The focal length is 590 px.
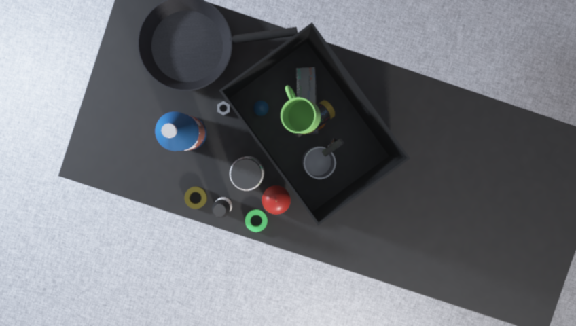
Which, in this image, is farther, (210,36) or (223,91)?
(210,36)

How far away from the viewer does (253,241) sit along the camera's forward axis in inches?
98.75

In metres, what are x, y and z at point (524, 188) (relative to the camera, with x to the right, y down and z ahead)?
(0.628, 0.068, 1.580)

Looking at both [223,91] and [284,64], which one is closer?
[223,91]

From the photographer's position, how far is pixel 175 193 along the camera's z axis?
1.56 metres

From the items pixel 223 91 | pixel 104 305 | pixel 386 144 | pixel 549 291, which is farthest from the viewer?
pixel 104 305

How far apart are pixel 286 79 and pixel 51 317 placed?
162.6 centimetres

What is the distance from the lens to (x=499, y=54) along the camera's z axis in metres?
2.50

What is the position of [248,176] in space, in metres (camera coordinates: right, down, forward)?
(-0.097, 0.034, 1.444)

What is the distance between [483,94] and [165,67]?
58.93 inches

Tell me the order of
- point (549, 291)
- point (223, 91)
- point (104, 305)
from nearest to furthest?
1. point (223, 91)
2. point (549, 291)
3. point (104, 305)

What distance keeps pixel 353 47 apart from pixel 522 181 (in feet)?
3.65

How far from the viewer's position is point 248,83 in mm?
1549

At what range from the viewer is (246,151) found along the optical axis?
1562 mm

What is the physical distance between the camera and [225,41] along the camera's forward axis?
1.53 meters

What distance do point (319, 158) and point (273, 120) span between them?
15.7 cm

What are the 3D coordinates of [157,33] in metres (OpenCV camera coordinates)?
(-0.340, -0.336, 1.544)

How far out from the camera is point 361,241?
1.58 m

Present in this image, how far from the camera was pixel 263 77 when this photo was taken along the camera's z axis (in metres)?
1.55

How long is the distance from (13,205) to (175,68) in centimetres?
133.6

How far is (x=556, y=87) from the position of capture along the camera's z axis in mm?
2513

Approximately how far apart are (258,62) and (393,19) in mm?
1316

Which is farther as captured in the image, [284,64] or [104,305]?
[104,305]
